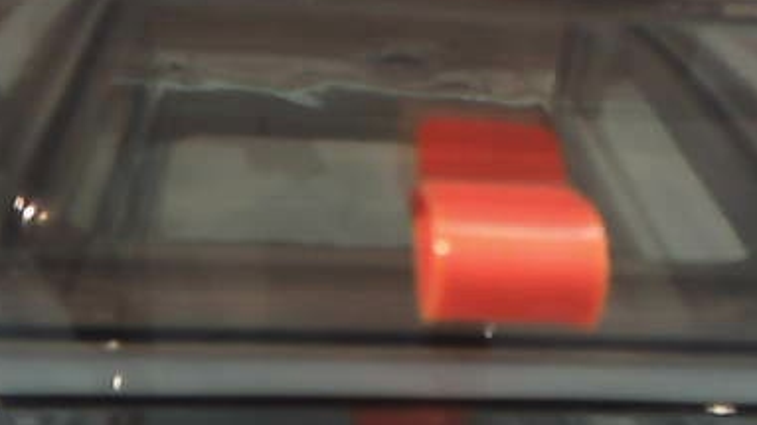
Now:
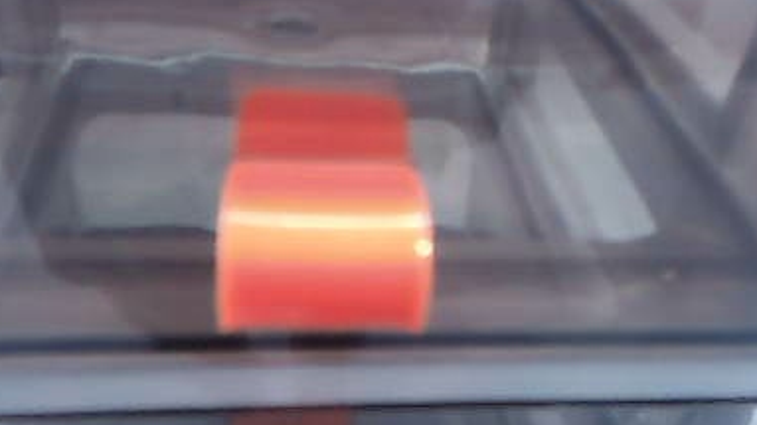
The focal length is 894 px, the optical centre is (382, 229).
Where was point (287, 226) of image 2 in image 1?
[480, 235]
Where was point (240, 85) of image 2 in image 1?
[427, 116]
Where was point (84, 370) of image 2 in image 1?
[258, 359]
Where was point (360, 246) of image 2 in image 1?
[541, 253]
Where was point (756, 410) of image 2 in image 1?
out of view
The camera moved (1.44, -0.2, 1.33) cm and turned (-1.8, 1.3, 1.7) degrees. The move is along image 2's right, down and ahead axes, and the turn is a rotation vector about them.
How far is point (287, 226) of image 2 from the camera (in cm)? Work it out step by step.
Match in image 1: (480, 235)
Lens distortion: small
Without the rotation = (480, 235) rotated by (1.8, -1.3, -1.7) degrees = (459, 204)
Disparity in x = 459 - 287 = 172 px
Pixels from centre = 459 - 382 = 77 px
Depth = (focal length * move right - pixels from centre * move ahead) / disparity = (894 * 1.44 - 77 * 1.33) / 172 = (1287.36 - 102.41) / 172 = 1184.95 / 172 = 6.9 cm
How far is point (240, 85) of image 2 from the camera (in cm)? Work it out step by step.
Match in image 1: (427, 116)
Lens distortion: small
Without the rotation = (427, 116) rotated by (1.8, -1.3, -1.7) degrees = (403, 86)
Disparity in x = 403 - 240 = 163 px
Pixels from centre = 403 - 382 = 21 px
Depth = (focal length * move right - pixels from centre * move ahead) / disparity = (894 * 1.44 - 21 * 1.33) / 163 = (1287.36 - 27.93) / 163 = 1259.43 / 163 = 7.7 cm
